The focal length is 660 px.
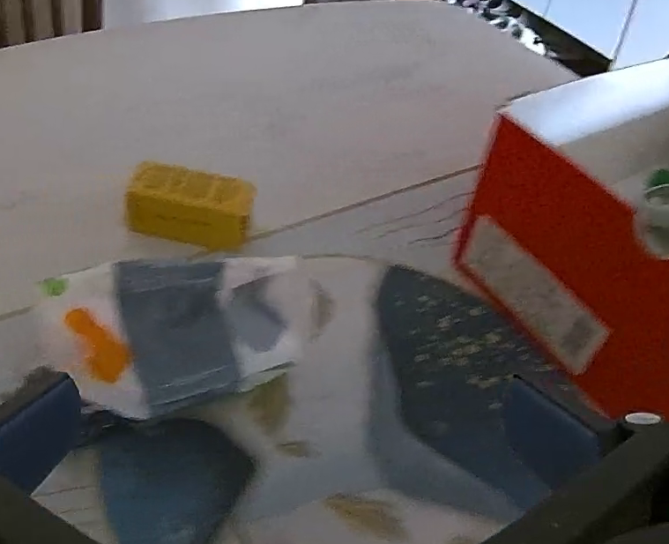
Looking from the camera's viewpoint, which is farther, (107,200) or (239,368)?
(107,200)

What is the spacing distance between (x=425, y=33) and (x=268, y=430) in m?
0.475

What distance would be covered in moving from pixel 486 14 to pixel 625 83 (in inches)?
88.69

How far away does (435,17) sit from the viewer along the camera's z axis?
666mm

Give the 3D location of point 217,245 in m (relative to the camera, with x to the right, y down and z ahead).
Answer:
(-0.066, -0.015, 0.371)

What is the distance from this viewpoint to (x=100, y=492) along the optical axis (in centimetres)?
25.9

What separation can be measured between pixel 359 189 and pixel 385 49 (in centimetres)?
21.9

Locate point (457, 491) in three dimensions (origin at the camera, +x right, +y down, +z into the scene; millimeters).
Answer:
(57, 100, 288)

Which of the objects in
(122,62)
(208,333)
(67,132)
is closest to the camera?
(208,333)

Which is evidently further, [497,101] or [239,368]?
[497,101]

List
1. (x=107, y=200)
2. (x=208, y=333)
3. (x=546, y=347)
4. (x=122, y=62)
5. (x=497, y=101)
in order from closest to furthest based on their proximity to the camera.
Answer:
1. (x=208, y=333)
2. (x=546, y=347)
3. (x=107, y=200)
4. (x=122, y=62)
5. (x=497, y=101)

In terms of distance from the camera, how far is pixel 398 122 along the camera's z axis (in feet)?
1.647

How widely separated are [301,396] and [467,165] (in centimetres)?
24.0

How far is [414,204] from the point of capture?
433 mm

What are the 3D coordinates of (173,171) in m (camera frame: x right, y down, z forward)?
(-0.092, -0.057, 0.367)

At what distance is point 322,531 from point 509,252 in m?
0.178

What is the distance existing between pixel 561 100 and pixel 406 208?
0.407 ft

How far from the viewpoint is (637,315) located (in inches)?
11.53

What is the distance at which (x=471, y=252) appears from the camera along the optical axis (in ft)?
1.236

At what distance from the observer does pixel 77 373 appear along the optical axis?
24.5 centimetres

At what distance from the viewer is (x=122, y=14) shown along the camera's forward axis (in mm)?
1217

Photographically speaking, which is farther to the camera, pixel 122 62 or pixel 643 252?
pixel 122 62

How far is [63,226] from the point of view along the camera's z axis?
367 mm
